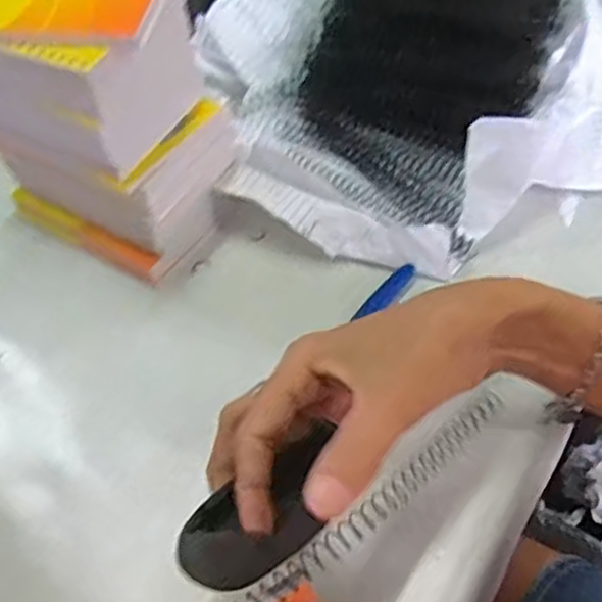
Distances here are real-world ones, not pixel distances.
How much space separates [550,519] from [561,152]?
1.618ft

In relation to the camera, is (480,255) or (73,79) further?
(480,255)

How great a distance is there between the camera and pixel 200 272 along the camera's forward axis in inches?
18.72

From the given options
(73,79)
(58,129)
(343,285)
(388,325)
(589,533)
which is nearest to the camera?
(388,325)

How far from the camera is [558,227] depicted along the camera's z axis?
1.501 feet

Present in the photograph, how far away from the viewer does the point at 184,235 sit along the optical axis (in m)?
0.47

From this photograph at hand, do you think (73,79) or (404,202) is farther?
(404,202)

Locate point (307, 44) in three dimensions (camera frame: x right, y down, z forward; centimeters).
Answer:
(0.8, -18.4, 55.8)

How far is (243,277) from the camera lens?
471 mm

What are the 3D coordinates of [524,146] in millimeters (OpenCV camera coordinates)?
(135, -91, 431)

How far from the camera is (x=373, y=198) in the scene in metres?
0.48

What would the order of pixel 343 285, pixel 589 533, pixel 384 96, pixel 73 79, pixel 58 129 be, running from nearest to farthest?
pixel 73 79 → pixel 58 129 → pixel 343 285 → pixel 384 96 → pixel 589 533

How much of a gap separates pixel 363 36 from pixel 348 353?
0.33 meters

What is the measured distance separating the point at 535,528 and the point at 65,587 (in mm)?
584

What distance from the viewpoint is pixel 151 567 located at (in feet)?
1.21

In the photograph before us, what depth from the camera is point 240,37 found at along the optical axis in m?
0.56

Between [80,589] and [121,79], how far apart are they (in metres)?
0.26

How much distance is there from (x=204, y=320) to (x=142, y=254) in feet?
0.20

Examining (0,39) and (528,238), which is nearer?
(0,39)

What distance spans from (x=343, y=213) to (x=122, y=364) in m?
0.16

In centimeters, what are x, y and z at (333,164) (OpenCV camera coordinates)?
(2.4, -9.1, 50.9)

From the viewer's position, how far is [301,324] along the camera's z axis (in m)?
0.45

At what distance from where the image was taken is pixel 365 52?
1.782 feet
